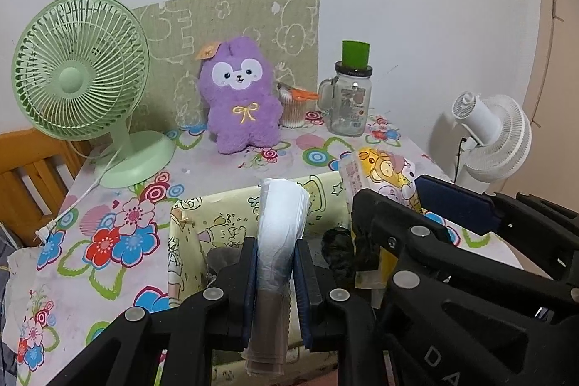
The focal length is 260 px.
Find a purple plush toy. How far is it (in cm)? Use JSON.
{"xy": [235, 82], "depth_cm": 41.5}
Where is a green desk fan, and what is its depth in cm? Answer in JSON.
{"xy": [81, 62], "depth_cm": 22.2}
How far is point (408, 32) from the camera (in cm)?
50.4
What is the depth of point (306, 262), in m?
0.10
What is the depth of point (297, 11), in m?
0.44
